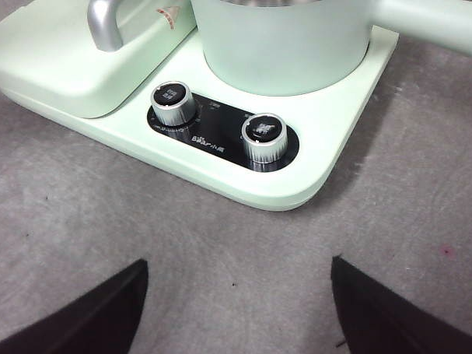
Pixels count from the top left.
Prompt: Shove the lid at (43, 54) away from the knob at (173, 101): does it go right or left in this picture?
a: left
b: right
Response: a

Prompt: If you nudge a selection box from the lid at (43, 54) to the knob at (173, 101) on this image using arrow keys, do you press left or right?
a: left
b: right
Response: b

